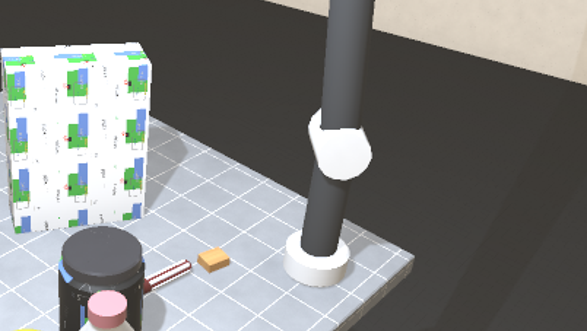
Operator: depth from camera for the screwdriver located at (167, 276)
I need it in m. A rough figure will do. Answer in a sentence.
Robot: The picture puts the screwdriver located at (167, 276) at a depth of 0.92 meters.
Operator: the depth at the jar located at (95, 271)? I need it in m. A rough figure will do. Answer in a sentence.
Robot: The depth of the jar located at (95, 271) is 0.75 meters.
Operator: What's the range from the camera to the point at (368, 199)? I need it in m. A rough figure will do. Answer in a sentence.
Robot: The point at (368, 199) is at a depth of 2.50 meters.
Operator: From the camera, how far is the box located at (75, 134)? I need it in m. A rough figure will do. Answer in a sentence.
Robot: The z-distance from the camera to the box located at (75, 134) is 0.93 meters.
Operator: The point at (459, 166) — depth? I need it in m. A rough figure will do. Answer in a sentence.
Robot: Relative to the camera, the point at (459, 166) sits at a depth of 2.75 meters.
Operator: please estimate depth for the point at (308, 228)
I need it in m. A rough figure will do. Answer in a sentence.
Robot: Along the camera's viewing axis, the point at (308, 228) is 0.94 meters out.
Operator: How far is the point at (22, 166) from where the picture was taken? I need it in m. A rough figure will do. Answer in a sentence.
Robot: From where the picture was taken, the point at (22, 166) is about 0.92 meters away.
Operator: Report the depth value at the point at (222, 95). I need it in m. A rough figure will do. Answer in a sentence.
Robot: The estimated depth of the point at (222, 95) from the camera is 2.95 meters.
